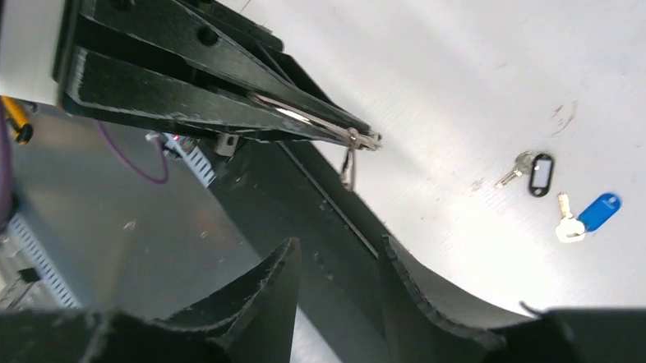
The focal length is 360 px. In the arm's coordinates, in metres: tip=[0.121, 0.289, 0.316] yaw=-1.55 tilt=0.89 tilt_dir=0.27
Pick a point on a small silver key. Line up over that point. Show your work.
Small silver key: pixel (521, 170)
Spot straight below the gripper: (413, 209)
Gap right in the picture ≈ 0.121 m
Gap up in the picture ≈ 0.044 m
Picture right, in the arm's axes = (cos(yaw), sin(yaw)) = (cos(-1.55), sin(-1.55)) = (0.021, -1.000)
Picture up, in the arm's axes = (-sin(yaw), cos(yaw)) = (1.000, 0.021)
Move = gap right * picture right + gap up * picture up = 0.121 * (0.021, -1.000) + 0.044 * (1.000, 0.021) = (0.047, -0.120) m
Goal = tip + move = (0.121, 0.289) + (0.047, -0.120) = (0.168, 0.169) m
Distance to move = sqrt(0.047^2 + (-0.120)^2) = 0.129 m
Lined up before the move (within 0.02 m)? 0.129 >= 0.02, so no
